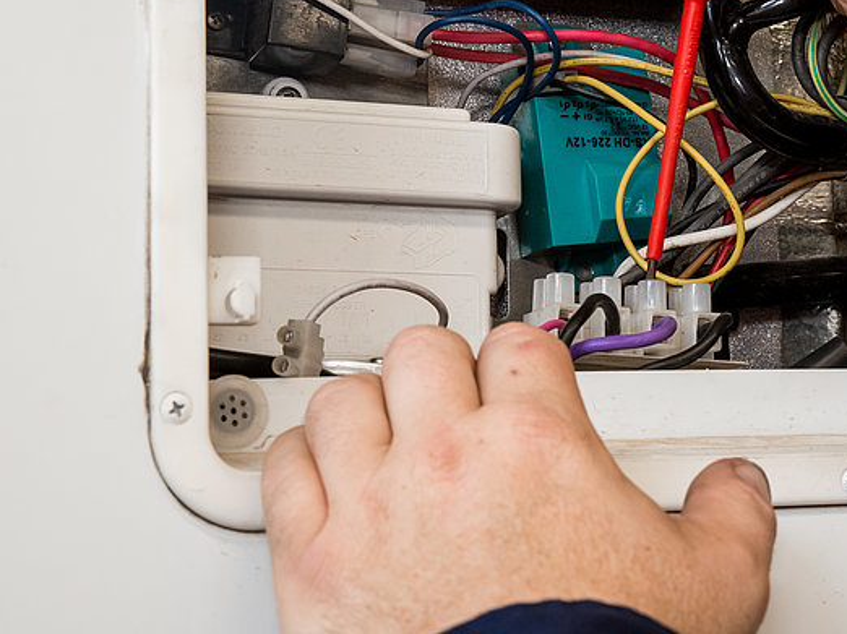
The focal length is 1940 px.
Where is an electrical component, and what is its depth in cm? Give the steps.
Position in the image: (359, 214)
Edge pixels: (210, 195), (495, 234)
Apparent size = √((495 - 210)² + (234 - 195)²) = 288 px
Physical size ≈ 10.2 cm
Depth = focal length × physical size / apparent size = 1940 × 10.2 / 288 = 68.7 cm
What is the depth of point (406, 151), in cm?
69.2
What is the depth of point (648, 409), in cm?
64.0
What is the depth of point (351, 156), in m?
0.682
